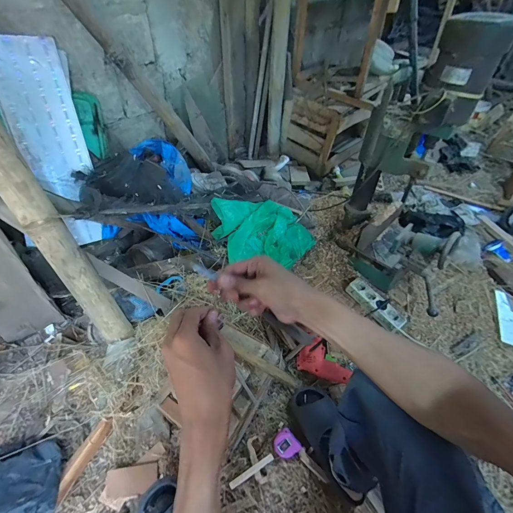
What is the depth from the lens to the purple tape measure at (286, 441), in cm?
71.8
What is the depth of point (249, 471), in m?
0.69
